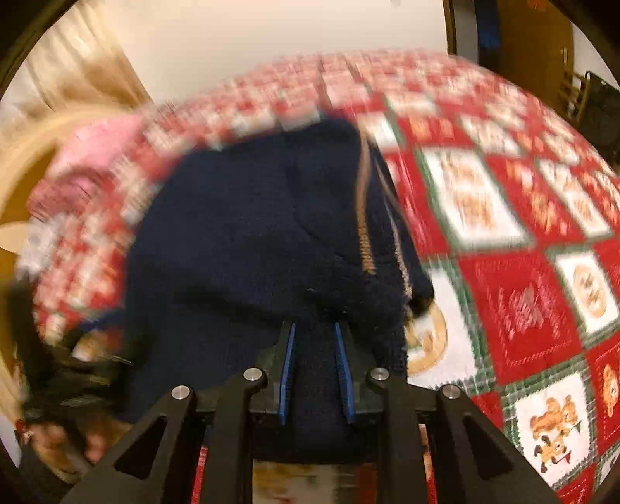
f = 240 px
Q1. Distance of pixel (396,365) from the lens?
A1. 100 millimetres

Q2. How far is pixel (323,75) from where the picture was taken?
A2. 511 millimetres

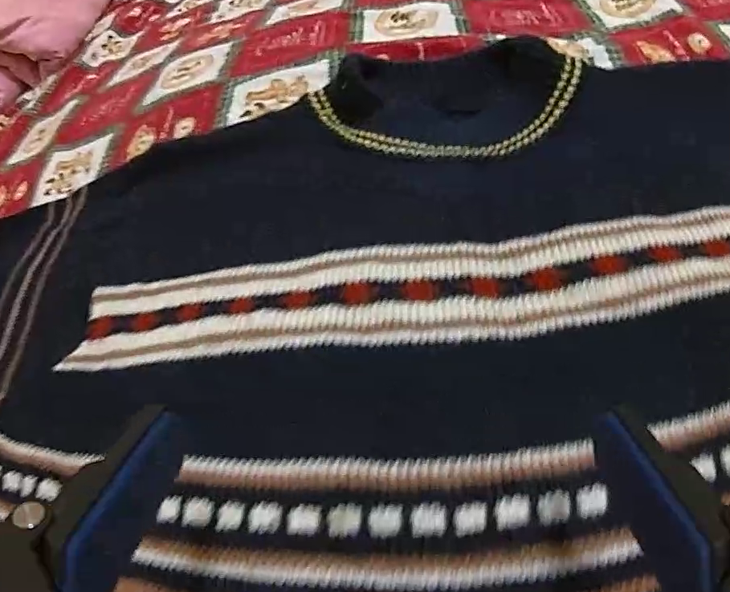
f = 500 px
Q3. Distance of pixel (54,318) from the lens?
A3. 226 millimetres

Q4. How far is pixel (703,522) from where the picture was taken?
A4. 64 millimetres

